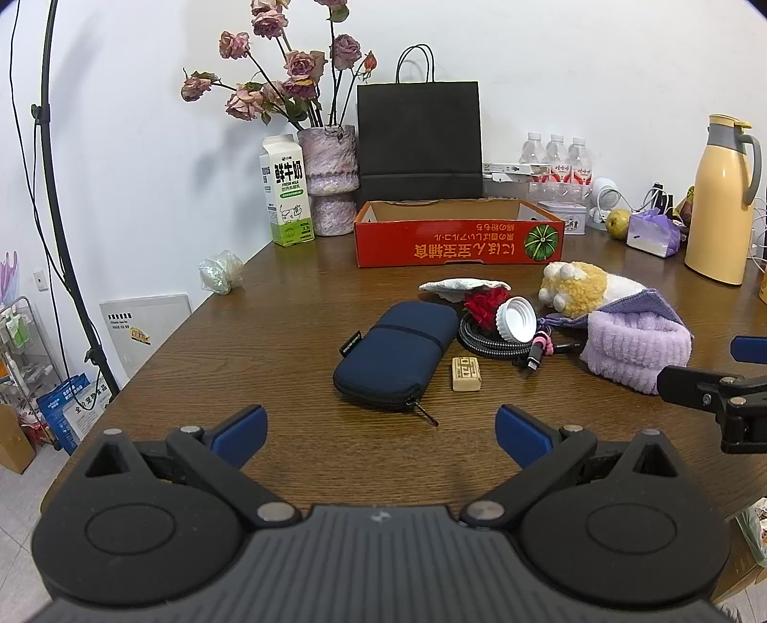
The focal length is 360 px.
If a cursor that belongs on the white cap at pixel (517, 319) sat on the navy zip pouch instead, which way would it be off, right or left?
left
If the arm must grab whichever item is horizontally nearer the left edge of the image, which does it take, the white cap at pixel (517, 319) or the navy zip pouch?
the navy zip pouch
